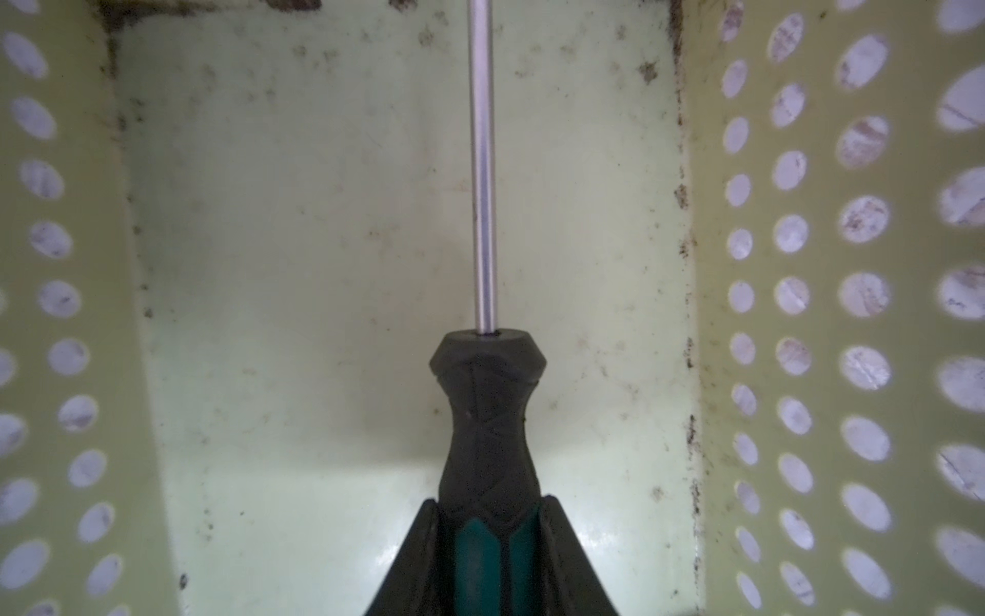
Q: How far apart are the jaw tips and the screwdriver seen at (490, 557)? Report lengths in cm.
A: 2.9 centimetres
